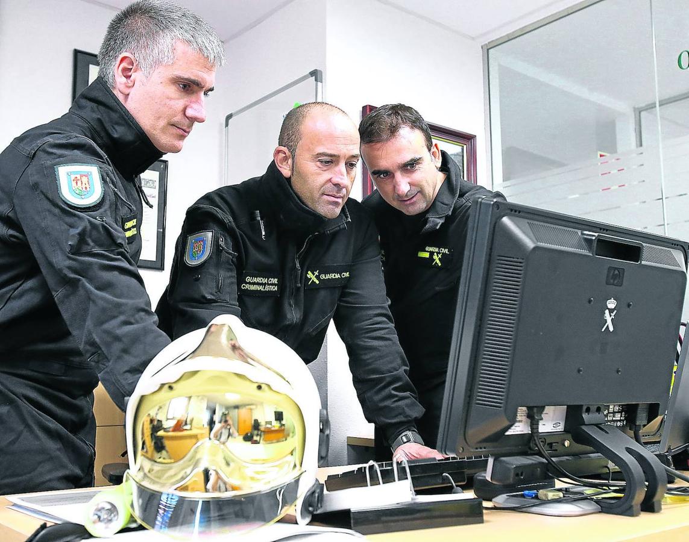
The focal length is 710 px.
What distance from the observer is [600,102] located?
2.99 metres

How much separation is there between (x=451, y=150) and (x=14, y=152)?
2.18 m

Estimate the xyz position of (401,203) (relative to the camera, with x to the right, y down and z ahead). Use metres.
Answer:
(0.16, -0.18, 1.94)

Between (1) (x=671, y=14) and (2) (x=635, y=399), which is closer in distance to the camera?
(2) (x=635, y=399)

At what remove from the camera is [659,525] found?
2.84ft

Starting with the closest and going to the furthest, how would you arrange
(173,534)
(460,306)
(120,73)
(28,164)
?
(173,534) → (460,306) → (28,164) → (120,73)

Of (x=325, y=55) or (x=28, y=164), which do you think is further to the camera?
(x=325, y=55)

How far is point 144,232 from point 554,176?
1.75 meters

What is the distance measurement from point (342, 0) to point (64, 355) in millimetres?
1956

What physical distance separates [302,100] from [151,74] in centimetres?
138

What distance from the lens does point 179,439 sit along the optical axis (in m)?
0.74

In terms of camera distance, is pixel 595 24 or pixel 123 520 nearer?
pixel 123 520

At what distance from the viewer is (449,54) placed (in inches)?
125

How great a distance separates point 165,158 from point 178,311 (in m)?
1.50

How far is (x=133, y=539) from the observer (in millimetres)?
733

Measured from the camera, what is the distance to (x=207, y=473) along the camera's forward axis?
727 millimetres

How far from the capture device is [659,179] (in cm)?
270

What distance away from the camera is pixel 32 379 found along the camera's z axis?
1295 mm

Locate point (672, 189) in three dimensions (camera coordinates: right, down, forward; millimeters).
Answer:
(1225, -305, 2648)

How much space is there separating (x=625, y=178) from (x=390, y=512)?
92.4 inches

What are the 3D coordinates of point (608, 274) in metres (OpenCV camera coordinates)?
(0.38, 0.00, 1.01)

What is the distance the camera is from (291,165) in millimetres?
1872

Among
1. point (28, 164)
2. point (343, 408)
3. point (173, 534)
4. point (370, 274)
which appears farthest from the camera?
point (343, 408)
